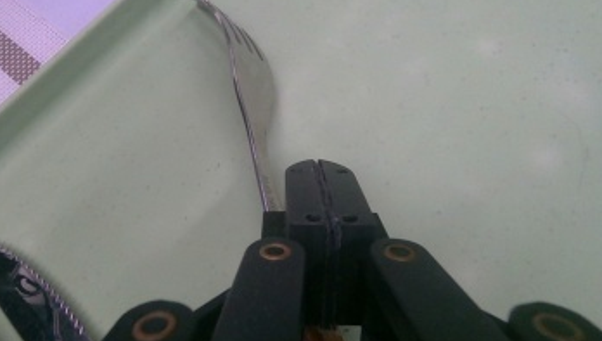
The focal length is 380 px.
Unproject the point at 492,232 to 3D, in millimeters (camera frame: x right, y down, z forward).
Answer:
(57, 19, 115)

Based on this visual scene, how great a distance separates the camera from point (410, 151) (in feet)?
0.404

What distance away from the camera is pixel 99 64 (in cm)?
13.2

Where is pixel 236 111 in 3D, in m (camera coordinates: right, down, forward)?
(-0.022, -0.020, 0.128)

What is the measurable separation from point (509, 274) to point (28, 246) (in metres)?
0.147

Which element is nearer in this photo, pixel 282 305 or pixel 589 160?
pixel 282 305

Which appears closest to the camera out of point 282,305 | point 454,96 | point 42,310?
point 282,305

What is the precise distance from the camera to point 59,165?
0.123 m

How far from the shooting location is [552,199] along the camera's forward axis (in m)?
0.118

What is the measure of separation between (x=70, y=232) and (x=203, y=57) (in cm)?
7.5

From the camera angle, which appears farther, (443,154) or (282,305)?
(443,154)

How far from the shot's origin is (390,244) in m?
0.076

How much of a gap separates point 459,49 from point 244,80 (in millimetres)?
76

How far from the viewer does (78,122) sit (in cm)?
12.8

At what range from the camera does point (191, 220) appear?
117 mm

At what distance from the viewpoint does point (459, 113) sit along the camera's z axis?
127 mm

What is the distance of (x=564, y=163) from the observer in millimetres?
121

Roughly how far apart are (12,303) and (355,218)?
10.7 cm

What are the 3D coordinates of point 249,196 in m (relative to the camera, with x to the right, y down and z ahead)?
(-0.016, 0.008, 0.119)

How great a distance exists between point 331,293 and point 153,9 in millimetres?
123

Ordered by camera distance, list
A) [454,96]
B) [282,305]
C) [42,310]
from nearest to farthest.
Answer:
[282,305] < [42,310] < [454,96]

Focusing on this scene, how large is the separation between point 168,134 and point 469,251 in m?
0.102

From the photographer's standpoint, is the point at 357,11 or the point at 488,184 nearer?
the point at 488,184
